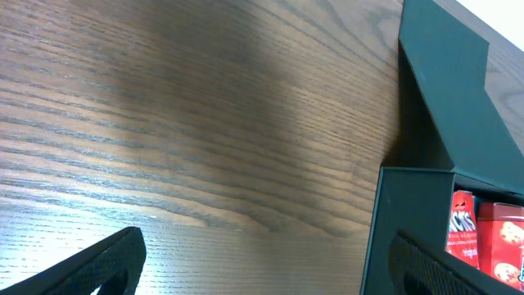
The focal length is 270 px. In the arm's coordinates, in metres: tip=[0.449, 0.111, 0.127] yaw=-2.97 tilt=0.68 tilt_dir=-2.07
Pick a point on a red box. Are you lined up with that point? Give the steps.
Red box: pixel (501, 216)
Going straight down, the gripper lands at: (188, 196)
Error right in the picture ≈ 0.328 m
Error up in the picture ≈ -0.029 m
Picture right, in the arm's axes = (cos(yaw), sin(yaw)) = (cos(-2.97), sin(-2.97)) = (-0.985, -0.171)
Picture up, in the arm's axes = (-sin(yaw), cos(yaw)) = (0.171, -0.985)
Move = error right * picture right + error up * picture up = 0.328 * (-0.985, -0.171) + (-0.029) * (0.171, -0.985) = (-0.328, -0.028) m
Goal = tip + move = (0.449, 0.111) + (-0.328, -0.028) = (0.121, 0.083) m
Length of the move = sqrt((-0.328)^2 + (-0.028)^2) = 0.329 m
Lined up (within 0.02 m)? 0.329 >= 0.02, so no
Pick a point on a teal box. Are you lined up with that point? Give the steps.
Teal box: pixel (455, 152)
Going straight down, the gripper lands at: (188, 196)
Error right in the picture ≈ 0.230 m
Error up in the picture ≈ 0.039 m
Picture right, in the arm's axes = (cos(yaw), sin(yaw)) = (cos(-2.97), sin(-2.97)) = (-0.985, -0.171)
Picture up, in the arm's axes = (-sin(yaw), cos(yaw)) = (0.171, -0.985)
Move = error right * picture right + error up * picture up = 0.230 * (-0.985, -0.171) + 0.039 * (0.171, -0.985) = (-0.220, -0.078) m
Goal = tip + move = (0.449, 0.111) + (-0.220, -0.078) = (0.229, 0.033) m
Length of the move = sqrt((-0.220)^2 + (-0.078)^2) = 0.233 m
Lined up (within 0.02 m)? 0.233 >= 0.02, so no
